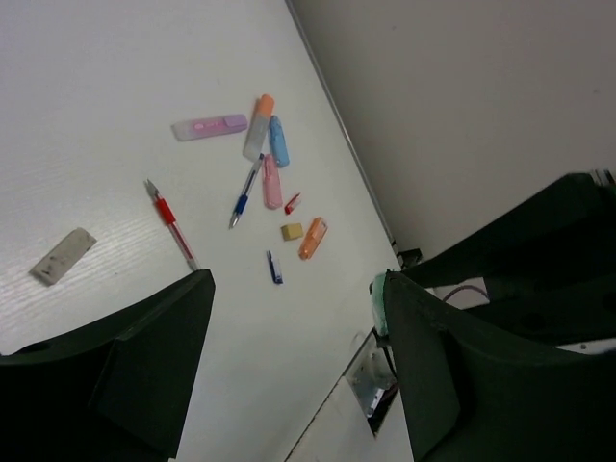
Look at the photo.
Input: After going 5.7 in forward, am I still short of the pink marker @ (x=187, y=130)?
A. No
B. Yes
Output: B
Input: Please say if the pink marker @ (x=187, y=130) is on the left or right of the tool.
A. left
B. right
Output: A
